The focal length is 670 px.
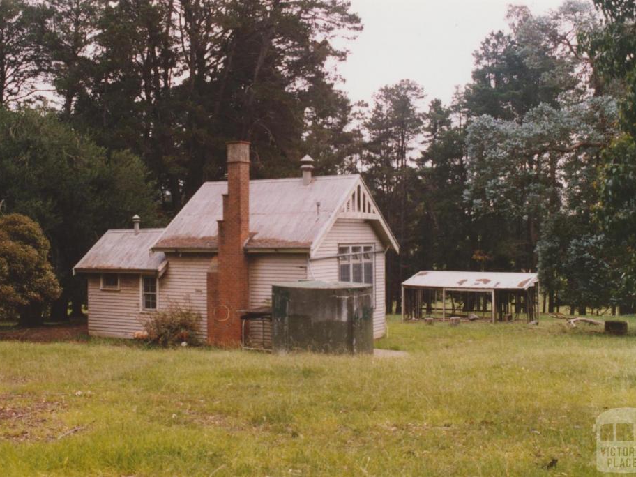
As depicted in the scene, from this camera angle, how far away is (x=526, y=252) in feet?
153

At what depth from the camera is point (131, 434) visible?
8995mm

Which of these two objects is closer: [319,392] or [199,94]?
[319,392]

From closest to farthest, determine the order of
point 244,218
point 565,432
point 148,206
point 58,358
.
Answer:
point 565,432
point 58,358
point 244,218
point 148,206

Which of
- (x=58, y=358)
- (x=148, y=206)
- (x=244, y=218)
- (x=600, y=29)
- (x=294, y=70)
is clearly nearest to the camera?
(x=600, y=29)

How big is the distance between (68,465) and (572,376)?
9.62 metres

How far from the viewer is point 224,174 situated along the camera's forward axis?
37209mm

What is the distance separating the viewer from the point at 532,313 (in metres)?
36.0

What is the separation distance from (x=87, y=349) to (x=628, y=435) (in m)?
14.8

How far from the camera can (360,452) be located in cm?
842

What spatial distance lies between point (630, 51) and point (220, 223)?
46.9 feet

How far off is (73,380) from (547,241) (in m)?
20.3

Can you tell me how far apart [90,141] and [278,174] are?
990 cm

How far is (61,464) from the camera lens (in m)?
7.92

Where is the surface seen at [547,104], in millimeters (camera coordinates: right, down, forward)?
(9906, -5777, 29410)

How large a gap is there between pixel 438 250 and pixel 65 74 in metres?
28.0

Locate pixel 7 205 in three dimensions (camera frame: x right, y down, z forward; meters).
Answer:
(-12.99, -1.39, 27.94)

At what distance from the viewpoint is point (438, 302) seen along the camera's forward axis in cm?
6207

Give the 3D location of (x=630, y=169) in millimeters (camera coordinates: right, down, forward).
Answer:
(4504, -989, 9819)

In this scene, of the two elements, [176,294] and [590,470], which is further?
[176,294]

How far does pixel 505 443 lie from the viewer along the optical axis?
344 inches

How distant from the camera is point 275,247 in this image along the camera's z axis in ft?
69.8

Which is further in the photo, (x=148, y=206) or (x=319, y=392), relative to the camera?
(x=148, y=206)
